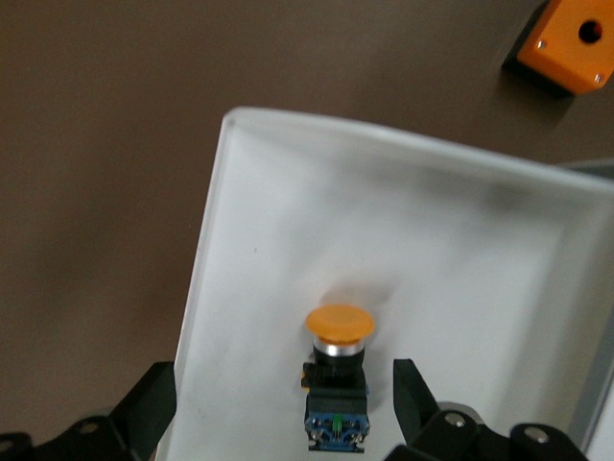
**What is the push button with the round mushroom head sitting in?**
A white tray

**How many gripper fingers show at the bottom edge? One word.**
Two

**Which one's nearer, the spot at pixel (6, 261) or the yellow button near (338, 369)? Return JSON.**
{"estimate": "yellow button near (338, 369)"}

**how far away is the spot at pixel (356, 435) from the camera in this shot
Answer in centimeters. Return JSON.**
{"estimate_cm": 22}

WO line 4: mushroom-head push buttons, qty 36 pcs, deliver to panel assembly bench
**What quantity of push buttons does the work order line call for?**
The work order calls for 36 pcs.

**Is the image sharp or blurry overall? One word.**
Blurry

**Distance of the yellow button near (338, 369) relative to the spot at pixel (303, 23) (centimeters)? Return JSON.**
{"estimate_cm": 36}

